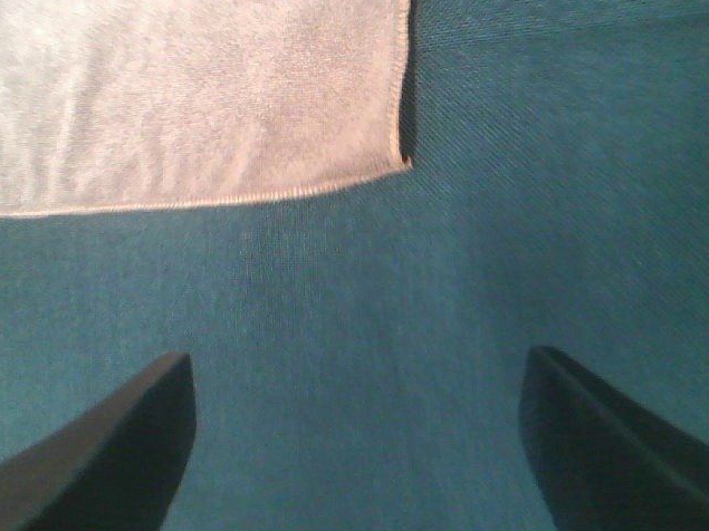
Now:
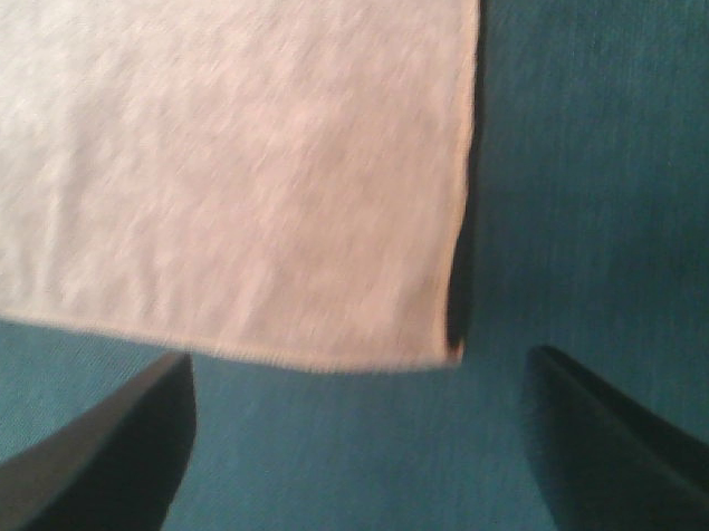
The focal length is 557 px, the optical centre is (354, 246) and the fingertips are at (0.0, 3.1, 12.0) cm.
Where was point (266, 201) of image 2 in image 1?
[255, 79]
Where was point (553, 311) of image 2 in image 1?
[472, 124]
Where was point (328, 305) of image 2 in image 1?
[310, 146]
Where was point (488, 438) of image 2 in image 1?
[432, 226]
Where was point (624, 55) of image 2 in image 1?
out of view
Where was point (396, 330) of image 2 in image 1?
[363, 152]
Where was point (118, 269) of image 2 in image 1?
[128, 153]
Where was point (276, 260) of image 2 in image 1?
[266, 121]
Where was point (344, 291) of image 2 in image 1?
[321, 134]
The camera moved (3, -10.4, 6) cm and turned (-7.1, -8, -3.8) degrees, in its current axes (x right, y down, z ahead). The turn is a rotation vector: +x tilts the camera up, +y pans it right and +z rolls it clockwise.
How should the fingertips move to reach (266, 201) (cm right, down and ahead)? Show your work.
Match in image 1: (255, 79)
Lens distortion: small
Corrected for the turn = (255, 79) rotated by (7.1, 8, 3.8) degrees = (345, -1)
Parallax in y = -1 − 201 = -202 px
Pixels from centre = -1 − 246 = -247 px
Depth = (focal length × move down − pixels from centre × move ahead) ÷ parallax = (557 × (-10.4) − (-247) × 6) ÷ (-202) = (-5792.8 − (-1482)) ÷ (-202) = -4310.8 ÷ (-202) = 21.3 cm
Right of the camera = (x − centre x) × depth ÷ focal length = (266 − 354) × 21.3 ÷ 557 = -3.4 cm
Down from the camera = (y − centre y) × depth ÷ focal length = (201 − 246) × 21.3 ÷ 557 = -1.7 cm
From the fingertips = (right, down, depth) − fingertips = (-3.4, -1.7, 21.3) − (0.0, 3.1, 12.0) = (-3.4, -4.8, 9.3) cm
Between the fingers? no
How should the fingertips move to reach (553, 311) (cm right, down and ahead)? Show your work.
Match in image 1: (472, 124)
Lens distortion: small
Corrected for the turn = (472, 124) rotated by (7.1, 8, 3.8) degrees = (573, 54)
Parallax in y = 54 − 311 = -257 px
Pixels from centre = 54 − 246 = -192 px
Depth = (focal length × move down − pixels from centre × move ahead) ÷ parallax = (557 × (-10.4) − (-192) × 6) ÷ (-257) = (-5792.8 − (-1152)) ÷ (-257) = -4640.8 ÷ (-257) = 18.1 cm
Right of the camera = (x − centre x) × depth ÷ focal length = (553 − 354) × 18.1 ÷ 557 = 6.5 cm
Down from the camera = (y − centre y) × depth ÷ focal length = (311 − 246) × 18.1 ÷ 557 = 2.1 cm
From the fingertips = (right, down, depth) − fingertips = (6.5, 2.1, 18.1) − (0.0, 3.1, 12.0) = (6.5, -1.0, 6.1) cm
Between the fingers? no
